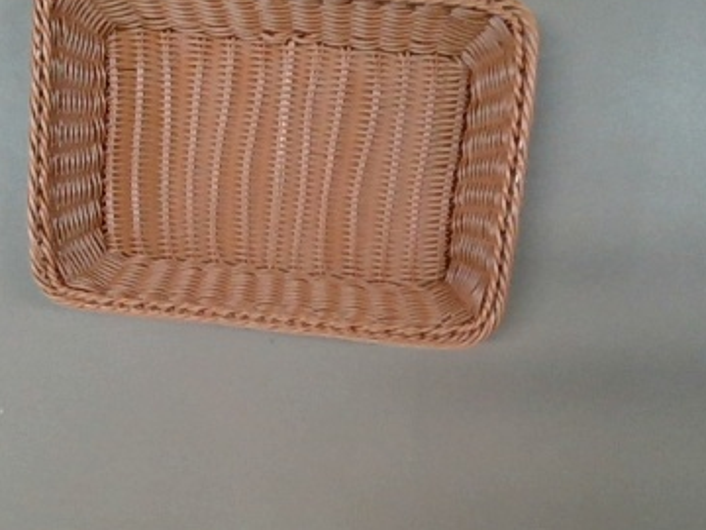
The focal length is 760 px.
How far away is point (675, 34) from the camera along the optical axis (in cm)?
58.9

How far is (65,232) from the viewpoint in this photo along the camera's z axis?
565 millimetres

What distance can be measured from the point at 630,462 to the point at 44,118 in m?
0.527

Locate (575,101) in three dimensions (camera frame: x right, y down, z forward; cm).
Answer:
(16.7, -12.3, 59.3)

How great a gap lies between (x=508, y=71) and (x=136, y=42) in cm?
27.6

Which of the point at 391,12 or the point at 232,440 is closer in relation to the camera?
the point at 391,12

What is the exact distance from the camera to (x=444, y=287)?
1.956 feet

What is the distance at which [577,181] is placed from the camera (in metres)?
0.600

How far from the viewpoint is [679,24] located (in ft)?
1.930

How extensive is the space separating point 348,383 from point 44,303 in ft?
0.838

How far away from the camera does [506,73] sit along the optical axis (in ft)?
1.787

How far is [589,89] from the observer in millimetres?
593

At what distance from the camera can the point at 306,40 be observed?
57.6 cm

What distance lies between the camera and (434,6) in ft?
1.739

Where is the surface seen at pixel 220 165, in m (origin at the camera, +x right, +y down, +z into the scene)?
(-0.103, -0.076, 0.591)

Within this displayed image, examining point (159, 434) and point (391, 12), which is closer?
point (391, 12)

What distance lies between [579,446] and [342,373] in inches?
8.03

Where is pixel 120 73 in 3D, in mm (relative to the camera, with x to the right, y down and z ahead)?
(-178, -145, 584)

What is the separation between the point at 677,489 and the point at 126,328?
1.550 ft

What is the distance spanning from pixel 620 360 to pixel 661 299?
5.7cm

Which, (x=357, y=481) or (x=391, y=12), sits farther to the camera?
(x=357, y=481)
